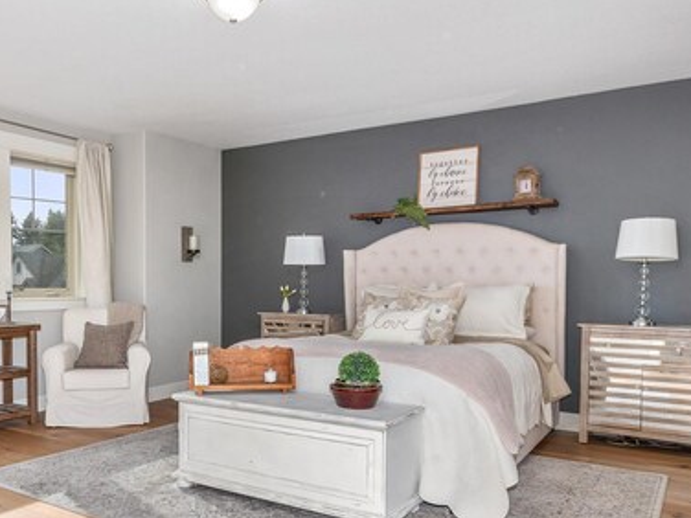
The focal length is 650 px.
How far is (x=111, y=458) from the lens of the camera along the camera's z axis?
3.96 meters

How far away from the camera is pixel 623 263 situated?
16.1ft

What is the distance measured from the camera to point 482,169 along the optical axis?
5.41 m

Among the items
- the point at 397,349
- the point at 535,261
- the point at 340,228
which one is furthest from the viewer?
the point at 340,228

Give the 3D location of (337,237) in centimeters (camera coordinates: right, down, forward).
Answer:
(-9, -20, 612)

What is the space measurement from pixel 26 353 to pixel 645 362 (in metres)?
4.42

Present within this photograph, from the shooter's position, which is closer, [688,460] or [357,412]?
[357,412]

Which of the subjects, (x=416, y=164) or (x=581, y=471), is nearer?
(x=581, y=471)

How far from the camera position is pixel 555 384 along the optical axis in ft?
14.9

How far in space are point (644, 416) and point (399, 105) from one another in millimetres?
2753

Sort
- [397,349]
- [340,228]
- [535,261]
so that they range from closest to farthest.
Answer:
1. [397,349]
2. [535,261]
3. [340,228]

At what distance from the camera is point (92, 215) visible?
5582mm

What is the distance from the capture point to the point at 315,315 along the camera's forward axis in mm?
5759

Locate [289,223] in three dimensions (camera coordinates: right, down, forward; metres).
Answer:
(-0.57, -0.36, 6.39)

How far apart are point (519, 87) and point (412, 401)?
2563 millimetres

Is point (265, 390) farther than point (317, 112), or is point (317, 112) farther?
point (317, 112)

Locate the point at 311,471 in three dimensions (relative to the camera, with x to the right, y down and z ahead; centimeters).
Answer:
(-17, 98, 308)

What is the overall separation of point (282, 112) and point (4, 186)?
2330 millimetres

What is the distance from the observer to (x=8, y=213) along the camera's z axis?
505 centimetres

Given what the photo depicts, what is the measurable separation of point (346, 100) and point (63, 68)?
2.07 metres

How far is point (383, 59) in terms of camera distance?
405cm

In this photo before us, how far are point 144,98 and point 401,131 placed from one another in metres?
2.25

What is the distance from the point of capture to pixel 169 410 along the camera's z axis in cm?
543
